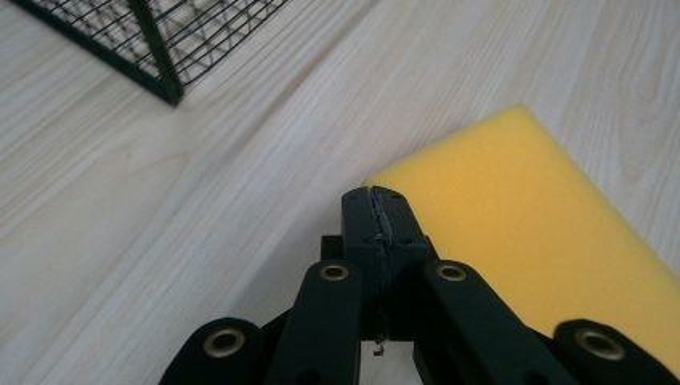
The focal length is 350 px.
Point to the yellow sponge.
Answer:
(520, 209)

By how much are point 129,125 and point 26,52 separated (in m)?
0.063

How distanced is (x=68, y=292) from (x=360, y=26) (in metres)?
0.169

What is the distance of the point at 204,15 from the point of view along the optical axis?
0.170 metres

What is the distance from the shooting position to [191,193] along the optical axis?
0.135 m

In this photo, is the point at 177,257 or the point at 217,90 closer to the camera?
the point at 177,257

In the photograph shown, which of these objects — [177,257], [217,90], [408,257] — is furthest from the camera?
[217,90]

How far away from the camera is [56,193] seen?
0.130 m

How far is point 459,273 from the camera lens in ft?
0.234

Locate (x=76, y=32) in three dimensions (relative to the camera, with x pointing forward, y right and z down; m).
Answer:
(0.158, -0.121, -0.073)

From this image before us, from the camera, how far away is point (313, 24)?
17.7 cm

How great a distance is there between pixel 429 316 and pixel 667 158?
171 millimetres

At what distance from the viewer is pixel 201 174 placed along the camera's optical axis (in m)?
0.139

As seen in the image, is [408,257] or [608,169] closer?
[408,257]

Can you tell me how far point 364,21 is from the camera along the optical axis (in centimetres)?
18.1

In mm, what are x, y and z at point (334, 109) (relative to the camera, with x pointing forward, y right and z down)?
(157, -3, -37)

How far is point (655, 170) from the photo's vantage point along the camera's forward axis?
16.0 cm

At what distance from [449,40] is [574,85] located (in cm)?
6.7
